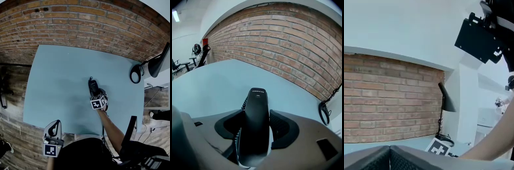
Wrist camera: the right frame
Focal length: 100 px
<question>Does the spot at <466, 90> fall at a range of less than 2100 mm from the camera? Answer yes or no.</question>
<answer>yes</answer>
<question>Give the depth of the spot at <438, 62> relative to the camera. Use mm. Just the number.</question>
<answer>912</answer>
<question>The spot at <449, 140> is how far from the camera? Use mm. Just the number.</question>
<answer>829</answer>
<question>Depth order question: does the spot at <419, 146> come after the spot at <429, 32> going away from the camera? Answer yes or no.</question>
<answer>no</answer>
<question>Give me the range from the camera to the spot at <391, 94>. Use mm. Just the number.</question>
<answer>731</answer>
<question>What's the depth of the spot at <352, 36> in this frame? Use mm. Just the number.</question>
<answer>455</answer>
